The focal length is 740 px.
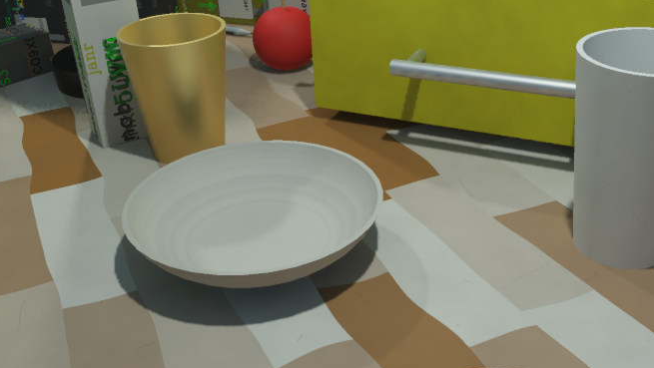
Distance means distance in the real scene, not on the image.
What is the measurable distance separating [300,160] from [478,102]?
13.6 centimetres

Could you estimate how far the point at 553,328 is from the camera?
362 millimetres

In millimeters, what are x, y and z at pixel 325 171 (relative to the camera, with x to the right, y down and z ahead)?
(-1, -8, 471)

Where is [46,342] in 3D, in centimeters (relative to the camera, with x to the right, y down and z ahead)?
(-14.0, 7.9, 37.2)

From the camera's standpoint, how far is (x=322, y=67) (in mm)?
564

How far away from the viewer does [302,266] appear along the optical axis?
365 mm

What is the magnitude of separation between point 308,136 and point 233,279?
0.219m

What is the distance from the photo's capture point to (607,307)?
37.4 cm

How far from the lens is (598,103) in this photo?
0.361 metres

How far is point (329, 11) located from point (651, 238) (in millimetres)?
273

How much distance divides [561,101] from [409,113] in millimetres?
110

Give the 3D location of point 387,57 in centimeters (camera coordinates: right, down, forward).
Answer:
(4.4, -9.1, 53.5)

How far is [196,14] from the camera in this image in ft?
1.758

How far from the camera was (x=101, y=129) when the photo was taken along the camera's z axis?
21.85 inches

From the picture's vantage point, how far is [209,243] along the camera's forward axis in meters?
0.435

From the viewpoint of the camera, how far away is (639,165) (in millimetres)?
364
